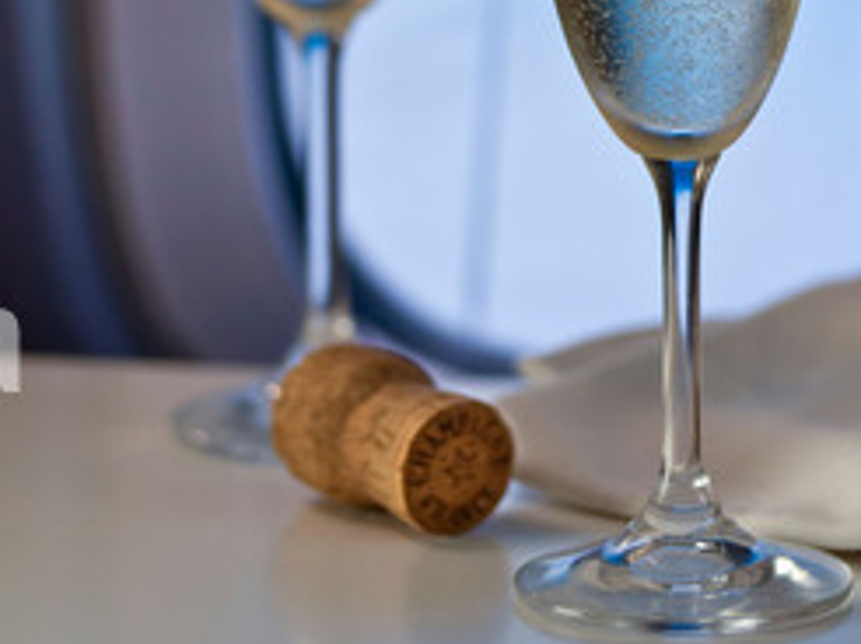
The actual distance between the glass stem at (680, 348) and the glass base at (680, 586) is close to 4.2 centimetres.
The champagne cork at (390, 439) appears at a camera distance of 71.8 centimetres.
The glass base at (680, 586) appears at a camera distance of 67.4 centimetres.
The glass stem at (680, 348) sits 68.2 centimetres from the camera.
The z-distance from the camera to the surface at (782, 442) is 74.7 centimetres.
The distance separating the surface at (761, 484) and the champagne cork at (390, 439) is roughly 7.4 centimetres.
